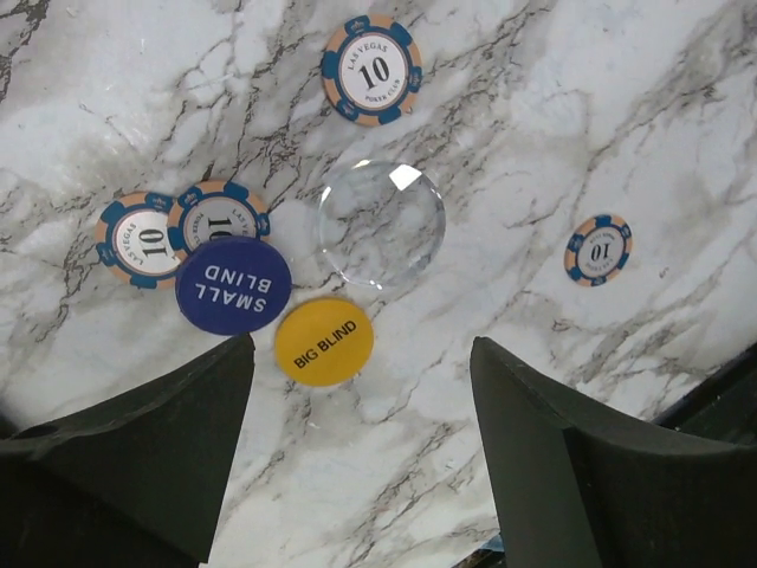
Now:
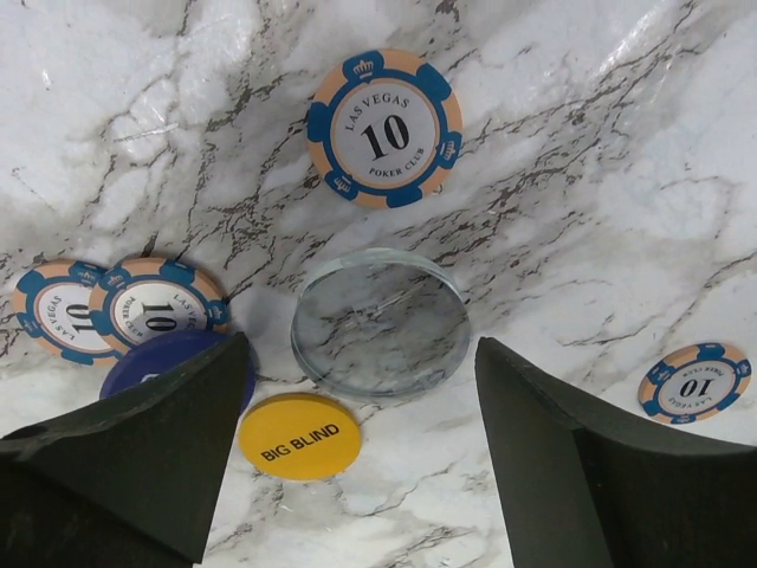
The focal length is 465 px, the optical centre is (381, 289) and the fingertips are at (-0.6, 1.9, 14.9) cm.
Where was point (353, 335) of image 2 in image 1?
[362, 231]
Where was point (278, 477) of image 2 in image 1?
[308, 387]
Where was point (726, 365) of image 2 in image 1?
[615, 229]
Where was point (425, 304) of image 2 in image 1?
[410, 199]
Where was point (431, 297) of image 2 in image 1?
[414, 193]
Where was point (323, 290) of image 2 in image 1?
[338, 194]
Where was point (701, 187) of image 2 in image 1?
[569, 97]
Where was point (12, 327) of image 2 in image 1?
[87, 262]
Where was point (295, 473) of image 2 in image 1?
[322, 379]
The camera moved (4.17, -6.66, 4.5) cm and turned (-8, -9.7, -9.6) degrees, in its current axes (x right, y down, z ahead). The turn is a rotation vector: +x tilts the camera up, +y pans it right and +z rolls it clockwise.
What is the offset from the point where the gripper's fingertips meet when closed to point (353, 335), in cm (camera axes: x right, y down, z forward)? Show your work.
In image 1: (362, 231)
Lens distortion: small
With the camera's turn undone = (362, 231) rotated by (8, 9.7, 9.6) degrees = (457, 167)
Disparity in y = 167 - 335 = -168 px
Pixels from centre = 167 - 289 = -122 px
Depth = (focal length · move down - pixels from centre · move ahead) / disparity = (465 · (-6.66) - (-122) · 4.5) / (-168) = (-3096.9 - (-549)) / (-168) = -2547.9 / (-168) = 15.2 cm
Right of the camera = (x - centre x) · depth / focal length = (353 - 381) · 15.2 / 465 = -0.9 cm
Down from the camera = (y - centre y) · depth / focal length = (335 - 289) · 15.2 / 465 = 1.5 cm
From the fingertips = (right, down, depth) - fingertips = (-0.9, 1.5, 15.2) - (-0.6, 1.9, 14.9) = (-0.3, -0.4, 0.3) cm
Between the fingers? yes
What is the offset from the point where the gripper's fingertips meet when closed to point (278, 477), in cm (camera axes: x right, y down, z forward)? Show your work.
In image 1: (308, 387)
Lens distortion: small
With the camera's turn undone = (308, 387) rotated by (8, 9.7, 9.6) degrees = (378, 313)
Disparity in y = 313 - 477 = -164 px
Pixels from centre = 313 - 289 = 24 px
Depth = (focal length · move down - pixels from centre · move ahead) / disparity = (465 · (-6.66) - 24 · 4.5) / (-164) = (-3096.9 - 108) / (-164) = -3204.9 / (-164) = 19.5 cm
Right of the camera = (x - centre x) · depth / focal length = (278 - 381) · 19.5 / 465 = -4.3 cm
Down from the camera = (y - centre y) · depth / focal length = (477 - 289) · 19.5 / 465 = 7.9 cm
From the fingertips = (right, down, depth) - fingertips = (-4.3, 7.9, 19.5) - (-0.6, 1.9, 14.9) = (-3.7, 6.0, 4.6) cm
Between the fingers? no
